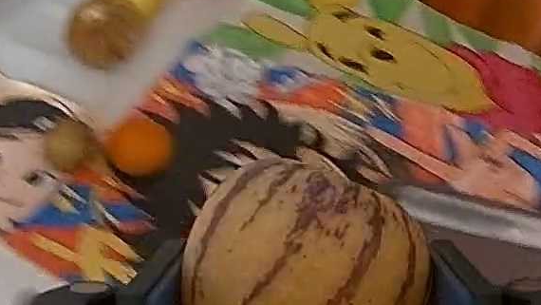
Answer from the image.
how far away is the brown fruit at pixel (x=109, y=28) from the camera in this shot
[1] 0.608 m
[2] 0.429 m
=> 2
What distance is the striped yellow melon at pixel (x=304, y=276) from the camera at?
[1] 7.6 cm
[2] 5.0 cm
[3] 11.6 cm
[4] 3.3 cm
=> 3
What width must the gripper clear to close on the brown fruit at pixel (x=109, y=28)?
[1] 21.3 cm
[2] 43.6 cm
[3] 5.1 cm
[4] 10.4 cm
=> 3
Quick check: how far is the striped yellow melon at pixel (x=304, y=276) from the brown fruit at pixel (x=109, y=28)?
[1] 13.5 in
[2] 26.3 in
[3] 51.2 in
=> 1
